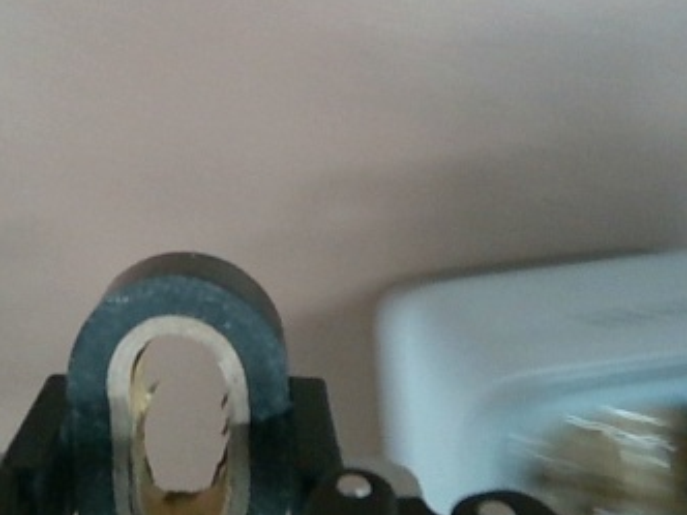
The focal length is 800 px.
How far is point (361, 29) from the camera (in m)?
0.302
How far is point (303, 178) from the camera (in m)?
0.307
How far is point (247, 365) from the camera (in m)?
0.141
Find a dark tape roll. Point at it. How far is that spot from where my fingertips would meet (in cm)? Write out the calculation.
Where the fingertips would meet: pixel (183, 456), depth: about 16.4 cm
Dark tape roll: pixel (197, 298), depth: about 14.1 cm
Ahead = object depth - fingertip depth = 14.1 - 16.4 = -2.3 cm
Right of the fingertips: about 0.4 cm
Down from the fingertips: about -3.7 cm
Total distance = sqrt(ahead^2 + right^2 + down^2) = sqrt((-2.3)^2 + 0.4^2 + (-3.7)^2) = 4.4 cm
